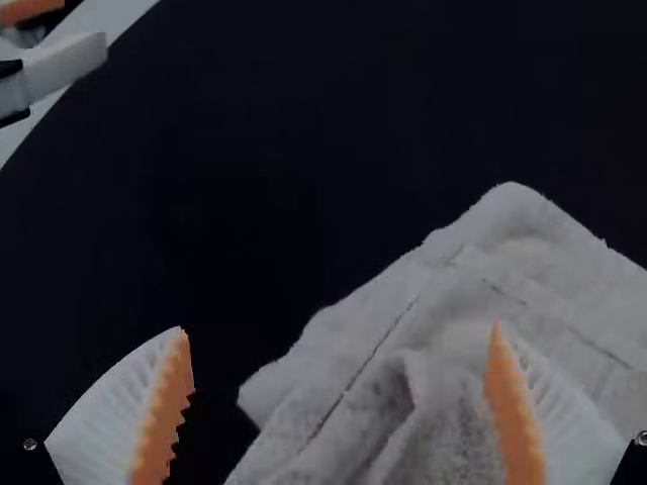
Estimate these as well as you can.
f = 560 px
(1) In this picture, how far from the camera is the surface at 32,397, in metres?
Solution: 0.262
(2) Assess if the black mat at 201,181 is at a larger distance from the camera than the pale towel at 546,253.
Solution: Yep
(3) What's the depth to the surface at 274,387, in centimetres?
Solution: 17.3
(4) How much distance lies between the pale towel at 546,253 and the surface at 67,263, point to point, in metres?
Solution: 0.270
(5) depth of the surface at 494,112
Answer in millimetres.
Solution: 258
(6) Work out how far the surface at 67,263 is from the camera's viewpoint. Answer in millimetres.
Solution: 310
